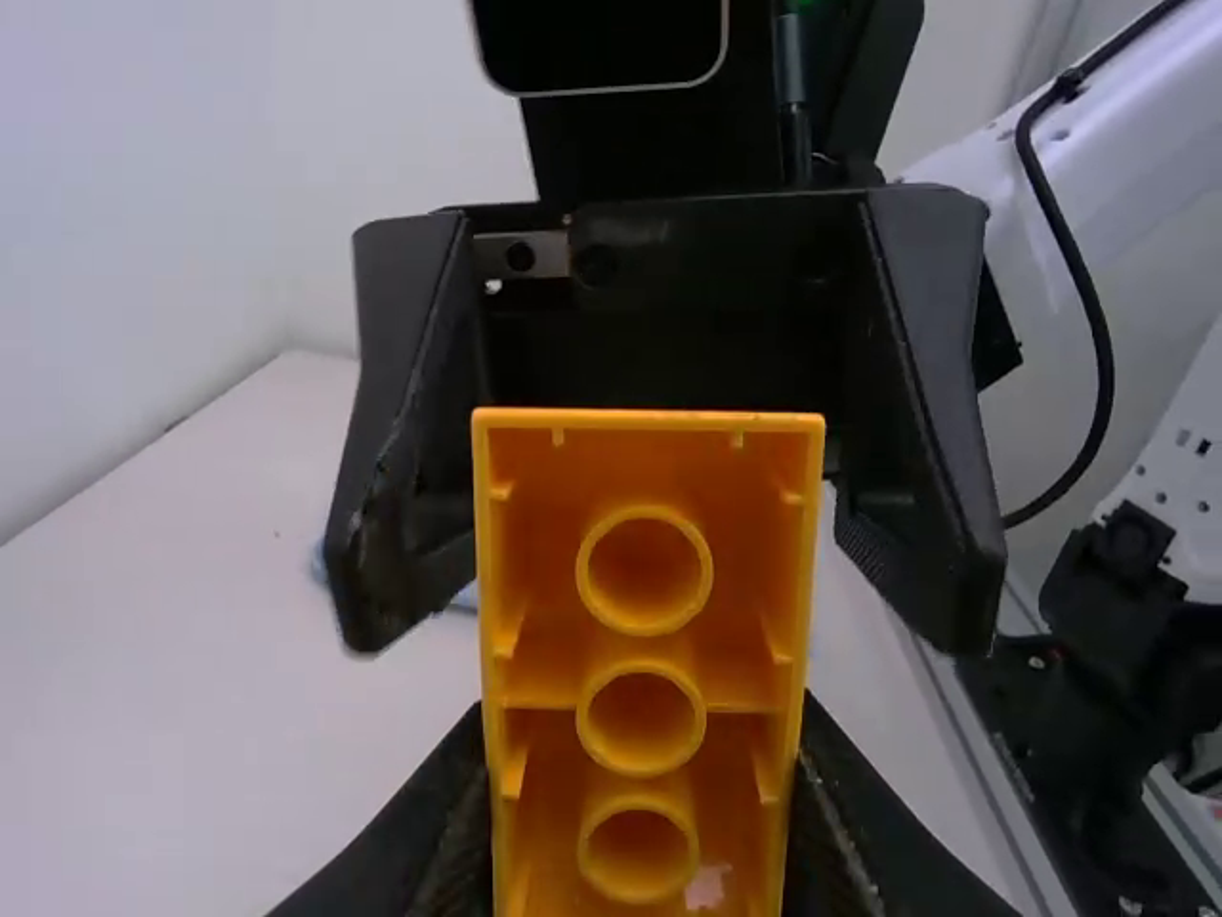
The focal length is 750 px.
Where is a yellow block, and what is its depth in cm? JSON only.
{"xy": [646, 535], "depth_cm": 8.3}
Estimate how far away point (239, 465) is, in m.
0.666
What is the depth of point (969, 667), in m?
0.530
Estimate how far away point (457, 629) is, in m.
0.525
